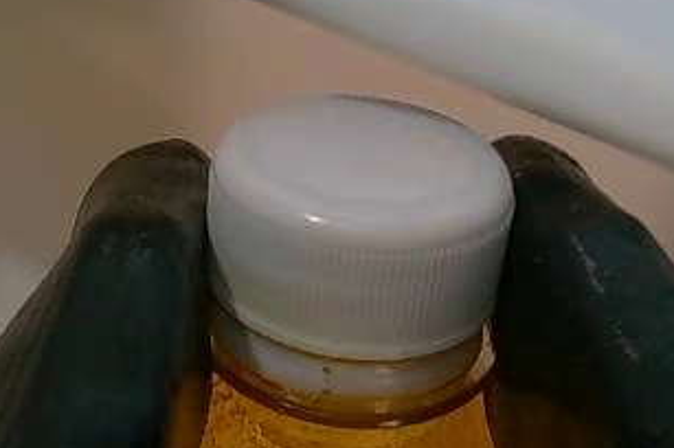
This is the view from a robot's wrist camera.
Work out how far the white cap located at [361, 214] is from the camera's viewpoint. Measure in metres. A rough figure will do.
0.07 m
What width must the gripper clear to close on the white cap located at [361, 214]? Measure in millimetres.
26 mm
